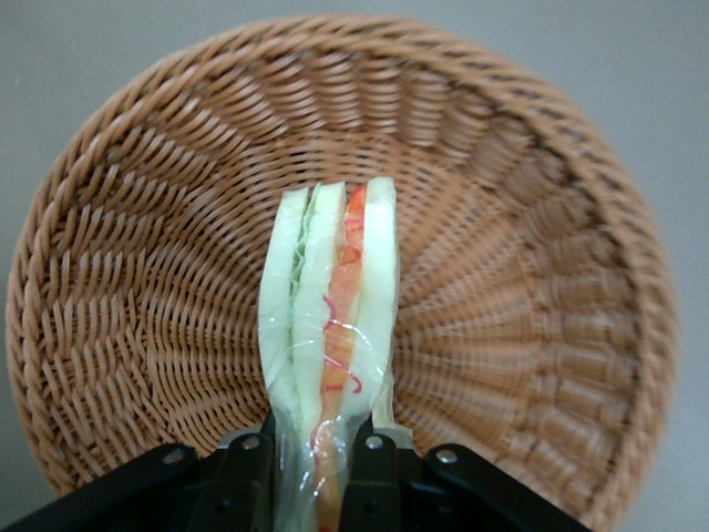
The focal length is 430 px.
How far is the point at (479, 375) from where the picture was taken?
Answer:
0.228 meters
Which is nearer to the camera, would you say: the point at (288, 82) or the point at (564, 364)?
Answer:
the point at (288, 82)
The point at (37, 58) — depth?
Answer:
0.224 meters
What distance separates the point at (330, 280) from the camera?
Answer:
0.149 meters
